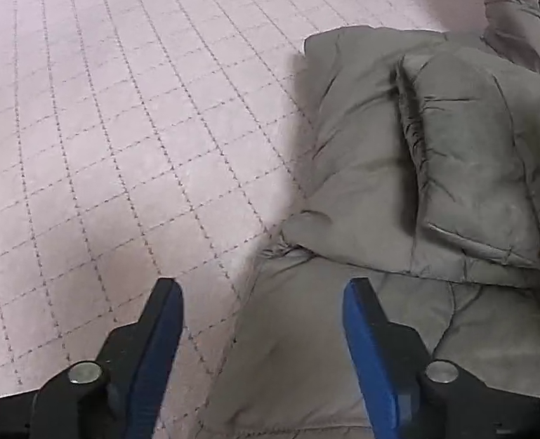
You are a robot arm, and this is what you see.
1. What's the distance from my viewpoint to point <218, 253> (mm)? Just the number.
251
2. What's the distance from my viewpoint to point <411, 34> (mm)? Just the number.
280
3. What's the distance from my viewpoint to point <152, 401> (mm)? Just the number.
83
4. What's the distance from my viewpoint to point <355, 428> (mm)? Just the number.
175
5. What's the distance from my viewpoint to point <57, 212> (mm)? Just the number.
261
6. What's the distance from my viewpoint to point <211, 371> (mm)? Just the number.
217
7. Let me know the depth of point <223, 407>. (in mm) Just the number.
180
